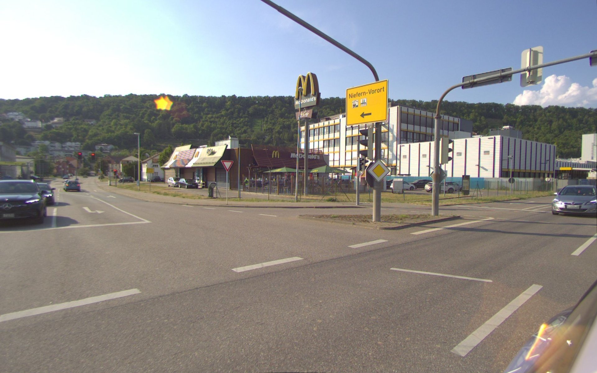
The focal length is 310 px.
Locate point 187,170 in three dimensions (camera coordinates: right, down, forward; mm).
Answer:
(-18644, -2122, 53812)

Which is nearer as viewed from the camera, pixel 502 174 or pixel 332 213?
pixel 332 213

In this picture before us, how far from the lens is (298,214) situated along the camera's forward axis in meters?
15.4

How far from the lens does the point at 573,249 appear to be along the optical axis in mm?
6947

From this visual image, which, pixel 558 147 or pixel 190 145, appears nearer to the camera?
pixel 190 145

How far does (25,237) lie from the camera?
848 cm

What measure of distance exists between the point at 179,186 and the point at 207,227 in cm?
3978

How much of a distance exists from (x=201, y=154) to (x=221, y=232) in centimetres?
3888

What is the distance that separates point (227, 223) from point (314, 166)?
34.1 m

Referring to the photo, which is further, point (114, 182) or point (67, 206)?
point (114, 182)

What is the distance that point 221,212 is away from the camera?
16.1 meters

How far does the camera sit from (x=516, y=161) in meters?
56.6

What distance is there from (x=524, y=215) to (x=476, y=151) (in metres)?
48.9

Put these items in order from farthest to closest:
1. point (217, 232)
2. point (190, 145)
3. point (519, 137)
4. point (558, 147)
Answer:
point (558, 147)
point (519, 137)
point (190, 145)
point (217, 232)

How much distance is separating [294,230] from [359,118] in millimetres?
4924

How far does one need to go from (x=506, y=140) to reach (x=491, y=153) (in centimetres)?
318

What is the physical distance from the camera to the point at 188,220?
42.0ft

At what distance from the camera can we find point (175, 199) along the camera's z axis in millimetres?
25987

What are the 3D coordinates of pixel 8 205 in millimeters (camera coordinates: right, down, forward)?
(-9813, 741, 10579)

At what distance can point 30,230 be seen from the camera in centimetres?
983

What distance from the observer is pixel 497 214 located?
14.9 metres

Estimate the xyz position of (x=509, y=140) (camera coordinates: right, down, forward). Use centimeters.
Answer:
(3825, -724, 5493)

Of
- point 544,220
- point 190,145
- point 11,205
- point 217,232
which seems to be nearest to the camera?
point 217,232
